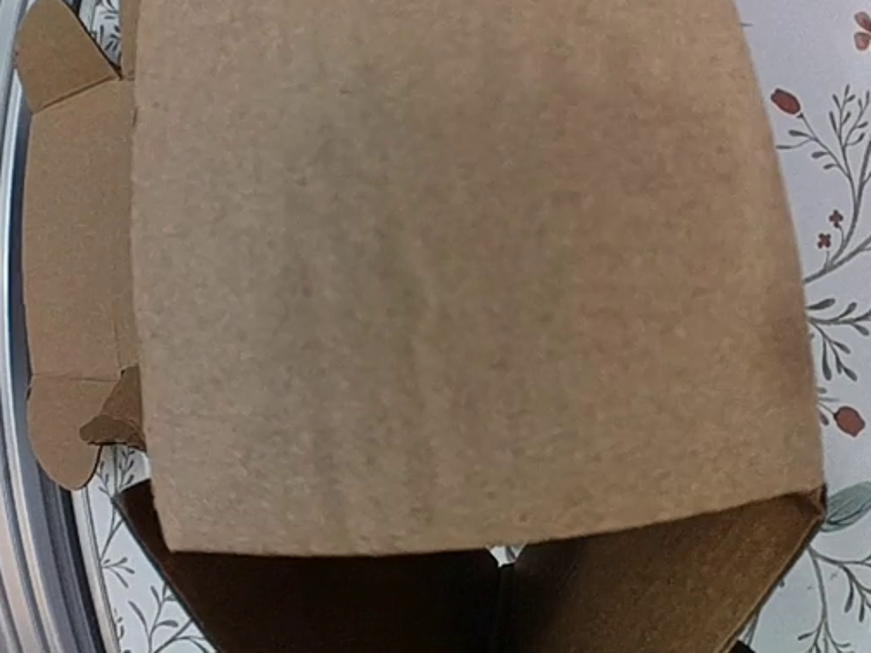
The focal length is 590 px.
the cardboard at (80, 322) sideways correction (m) = 0.137 left
jaw tips to the cardboard at (80, 322) forward along the gripper's axis (m) = 0.086
